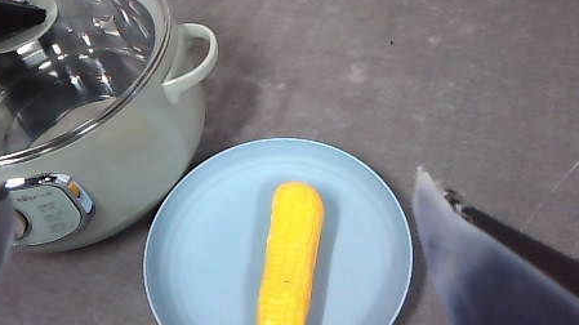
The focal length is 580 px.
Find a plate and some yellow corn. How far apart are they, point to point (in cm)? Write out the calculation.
Plate: pixel (210, 228), depth ≈ 47.6 cm
Yellow corn: pixel (295, 226), depth ≈ 42.3 cm
Offset in the image plane ≈ 6.4 cm
Depth offset = 47.6 - 42.3 = 5.3 cm
Straight-line distance = √(offset in the image plane² + depth offset²) = √(6.4² + 5.3²) = 8.3 cm
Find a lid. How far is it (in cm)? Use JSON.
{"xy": [9, 101], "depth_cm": 55.4}
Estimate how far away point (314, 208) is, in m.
0.43
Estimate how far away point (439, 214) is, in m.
0.12
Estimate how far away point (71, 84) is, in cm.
58.0
